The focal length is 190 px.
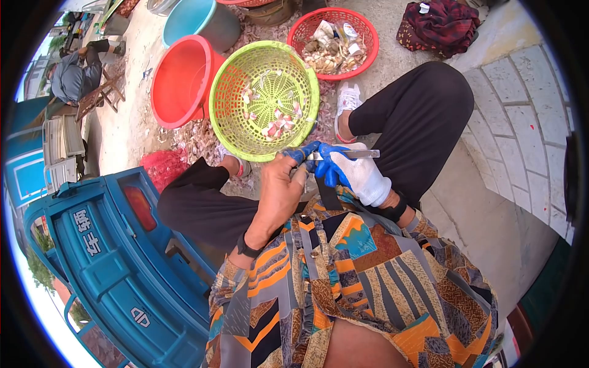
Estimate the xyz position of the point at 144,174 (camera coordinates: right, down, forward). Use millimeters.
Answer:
(-639, -27, 630)

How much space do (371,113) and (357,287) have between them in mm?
375

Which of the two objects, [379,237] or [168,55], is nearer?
[379,237]

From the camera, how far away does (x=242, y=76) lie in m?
0.54

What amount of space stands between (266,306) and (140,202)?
0.69 metres

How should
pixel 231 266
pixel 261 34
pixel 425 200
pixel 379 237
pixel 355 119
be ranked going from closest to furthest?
1. pixel 379 237
2. pixel 231 266
3. pixel 355 119
4. pixel 425 200
5. pixel 261 34

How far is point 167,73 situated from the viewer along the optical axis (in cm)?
61.5

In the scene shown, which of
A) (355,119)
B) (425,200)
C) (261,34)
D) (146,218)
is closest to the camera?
(355,119)

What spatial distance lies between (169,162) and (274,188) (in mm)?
990

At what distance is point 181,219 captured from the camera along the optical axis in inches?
17.37

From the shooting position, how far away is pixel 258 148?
1.825 feet

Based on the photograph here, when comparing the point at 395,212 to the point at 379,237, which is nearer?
the point at 379,237

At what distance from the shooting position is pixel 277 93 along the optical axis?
0.55 m

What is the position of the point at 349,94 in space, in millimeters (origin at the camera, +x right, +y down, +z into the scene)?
(202, -312, 605)

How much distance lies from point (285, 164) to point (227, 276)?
0.25 metres

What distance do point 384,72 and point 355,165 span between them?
2.000 ft

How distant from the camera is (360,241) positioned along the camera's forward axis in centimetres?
24.7

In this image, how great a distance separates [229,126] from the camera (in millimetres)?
571

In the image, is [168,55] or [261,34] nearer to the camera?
[168,55]

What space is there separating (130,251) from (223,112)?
1.908ft

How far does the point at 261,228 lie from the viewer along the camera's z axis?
0.31 m

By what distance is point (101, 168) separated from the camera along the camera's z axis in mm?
1344

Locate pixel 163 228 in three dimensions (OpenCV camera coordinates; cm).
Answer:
(-52.7, 19.1, 62.2)
